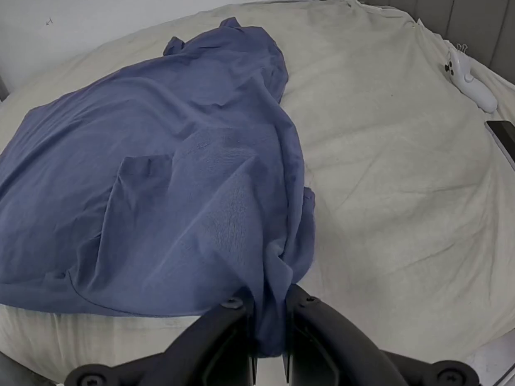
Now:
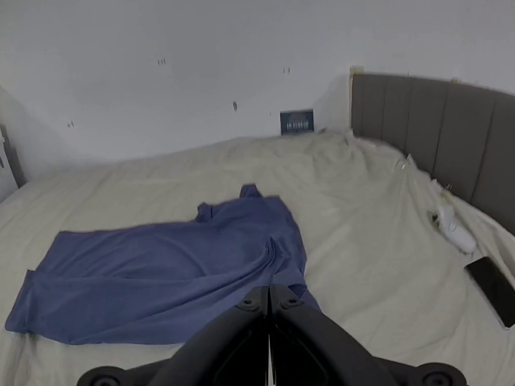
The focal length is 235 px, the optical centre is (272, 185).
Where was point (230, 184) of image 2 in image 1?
[209, 26]
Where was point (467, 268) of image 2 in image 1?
[488, 124]
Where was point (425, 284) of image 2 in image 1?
[439, 121]
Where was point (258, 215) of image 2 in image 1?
[236, 44]
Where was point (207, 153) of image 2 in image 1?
[192, 17]
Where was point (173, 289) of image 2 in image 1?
[128, 118]
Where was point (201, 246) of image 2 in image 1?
[167, 75]
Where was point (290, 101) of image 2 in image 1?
out of view
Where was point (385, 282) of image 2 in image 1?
[389, 109]
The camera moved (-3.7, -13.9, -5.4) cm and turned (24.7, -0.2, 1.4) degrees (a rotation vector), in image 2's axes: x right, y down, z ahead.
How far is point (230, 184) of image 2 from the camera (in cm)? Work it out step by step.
Same point in image 1: (209, 26)
Lens distortion: too large to triangulate
Depth ≈ 68.8 cm
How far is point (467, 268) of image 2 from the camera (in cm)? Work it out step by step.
Same point in image 1: (488, 124)
Lens distortion: too large to triangulate
Depth ≈ 31.3 cm
